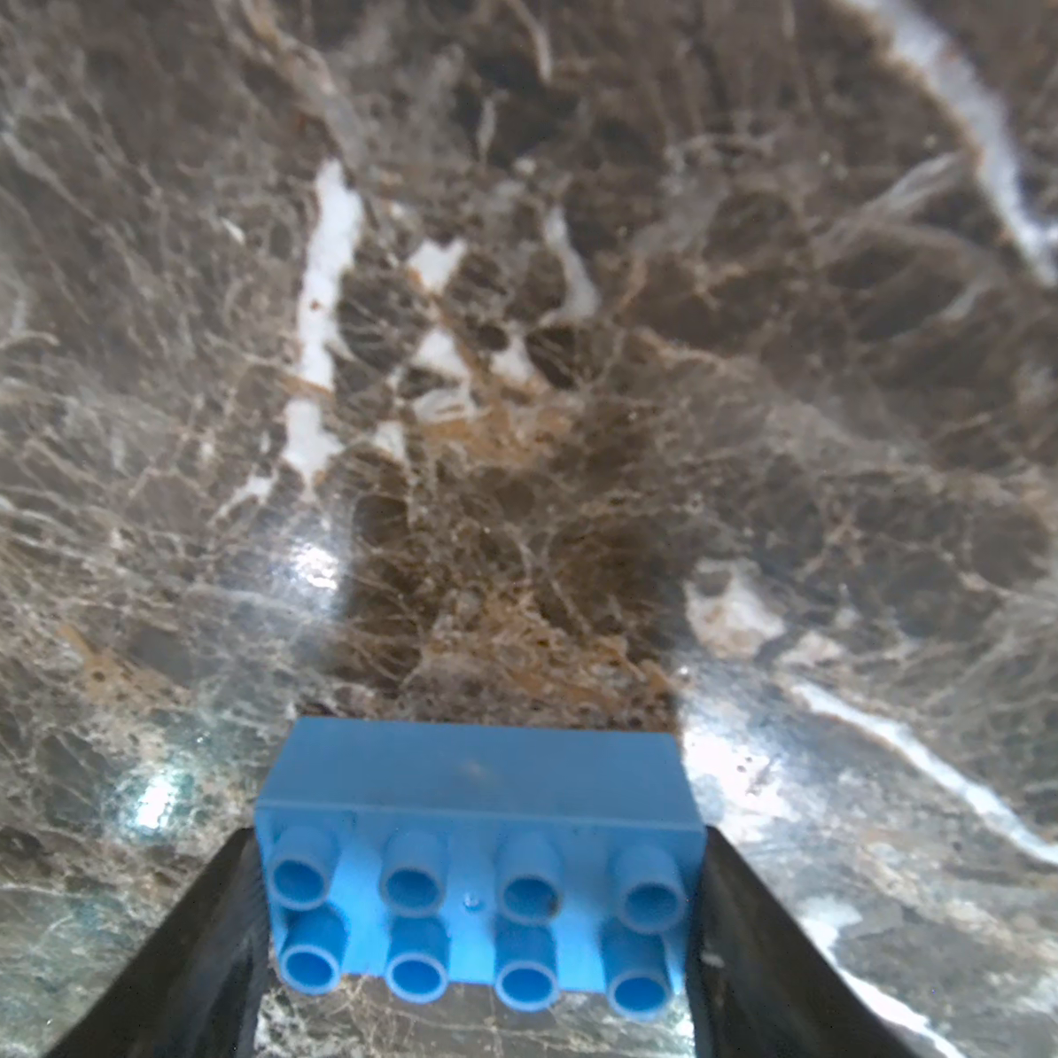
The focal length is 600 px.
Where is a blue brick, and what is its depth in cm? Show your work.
Position in the image: (493, 856)
Edges: (263, 858), (696, 878)
Size in pixels = √((696 - 263)² + (878 - 858)²) = 433 px
True size ≈ 6.0 cm
Depth = focal length · true size / size in pixels = 600 · 6.0 / 433 = 8.3 cm
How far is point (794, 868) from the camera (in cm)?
10.6
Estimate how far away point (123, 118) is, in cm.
7.5
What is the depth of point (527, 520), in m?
0.088
